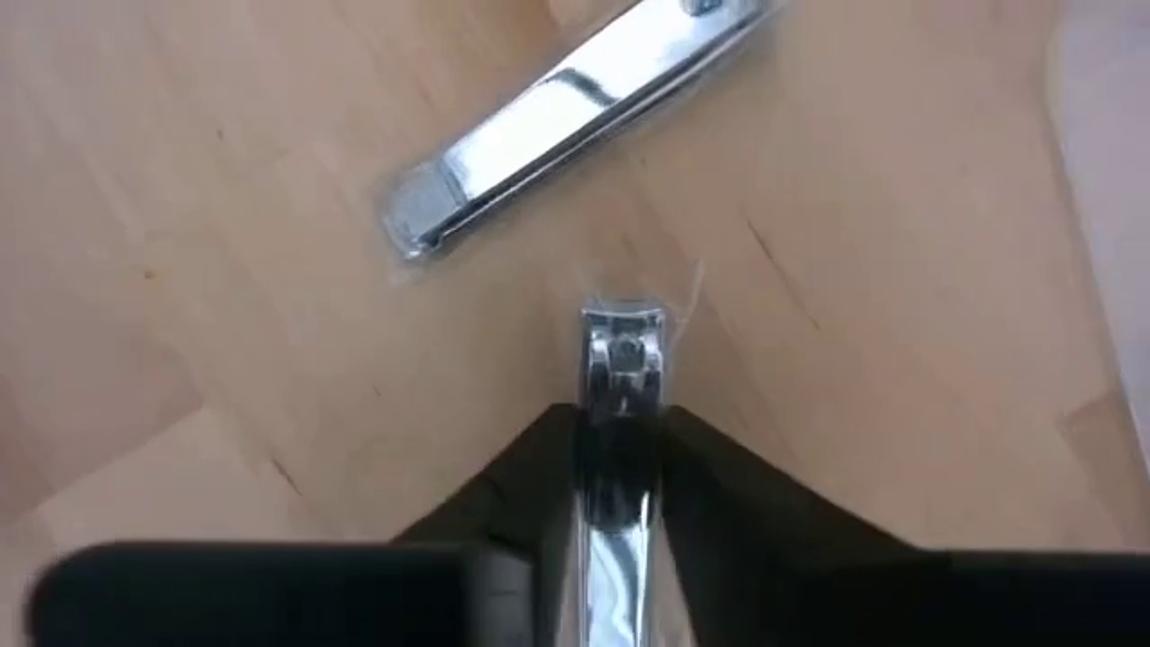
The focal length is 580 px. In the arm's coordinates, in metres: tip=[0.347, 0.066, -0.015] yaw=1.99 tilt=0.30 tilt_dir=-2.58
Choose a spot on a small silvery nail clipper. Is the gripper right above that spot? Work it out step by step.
Small silvery nail clipper: at (622, 351)
Going straight down, the gripper lands at: (627, 424)
Error right in the picture ≈ -0.001 m
Error up in the picture ≈ 0.015 m
Picture right, in the arm's axes = (cos(yaw), sin(yaw)) = (cos(1.99), sin(1.99)) = (-0.407, 0.913)
Picture up, in the arm's axes = (-sin(yaw), cos(yaw)) = (-0.913, -0.407)
Move = error right * picture right + error up * picture up = -0.001 * (-0.407, 0.913) + 0.015 * (-0.913, -0.407) = (-0.013, -0.007) m
Target = tip + move = (0.347, 0.066) + (-0.013, -0.007) = (0.334, 0.059) m
Length of the move = sqrt((-0.013)^2 + (-0.007)^2) = 0.015 m
Lined up (within 0.02 m)? 0.015 < 0.02, so yes
